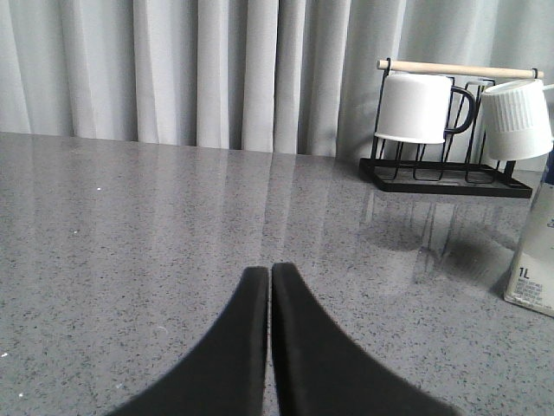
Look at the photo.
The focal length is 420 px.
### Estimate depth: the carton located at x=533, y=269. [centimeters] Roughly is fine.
The camera is 35 cm from the carton located at x=533, y=269.

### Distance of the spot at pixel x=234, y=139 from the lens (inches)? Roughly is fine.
Depth: 32 in.

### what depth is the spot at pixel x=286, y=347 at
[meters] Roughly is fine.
0.08 m, roughly.

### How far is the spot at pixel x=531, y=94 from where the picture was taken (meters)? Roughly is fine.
Close to 0.57 m.

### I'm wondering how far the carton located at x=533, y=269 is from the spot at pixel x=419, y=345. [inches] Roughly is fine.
Around 5 in, point to point.

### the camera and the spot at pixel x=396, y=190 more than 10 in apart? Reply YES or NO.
YES

